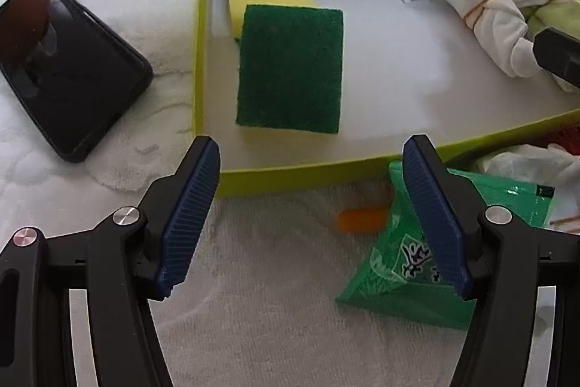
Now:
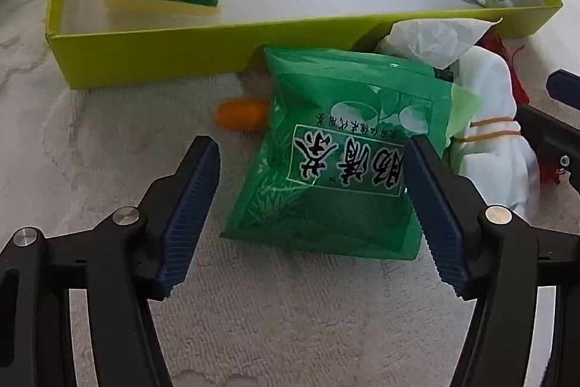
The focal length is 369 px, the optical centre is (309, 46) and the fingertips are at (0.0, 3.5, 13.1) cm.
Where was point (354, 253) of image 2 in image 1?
[438, 324]
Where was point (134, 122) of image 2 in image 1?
[266, 224]
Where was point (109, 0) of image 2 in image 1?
[243, 129]
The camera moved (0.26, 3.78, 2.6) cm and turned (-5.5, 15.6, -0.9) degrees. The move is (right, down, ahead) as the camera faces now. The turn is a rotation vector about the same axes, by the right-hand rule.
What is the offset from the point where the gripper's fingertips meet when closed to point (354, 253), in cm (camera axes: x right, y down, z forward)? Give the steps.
In image 1: (438, 324)
Lens distortion: too large to triangulate
Depth: about 11.2 cm
Right of the camera: about 1.6 cm
Down from the camera: about 7.1 cm
From the fingertips = (right, down, depth) - fingertips = (1.6, 7.1, 11.2) - (0.0, 3.5, 13.1) = (1.6, 3.6, -1.9) cm
Between the fingers? no
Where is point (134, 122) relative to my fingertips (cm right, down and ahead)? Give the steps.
In image 1: (266, 224)
Lens distortion: too large to triangulate
Depth: about 12.5 cm
Right of the camera: about -6.5 cm
Down from the camera: about 2.8 cm
From the fingertips = (right, down, depth) - fingertips = (-6.5, 2.8, 12.5) - (0.0, 3.5, 13.1) = (-6.5, -0.7, -0.6) cm
Between the fingers? no
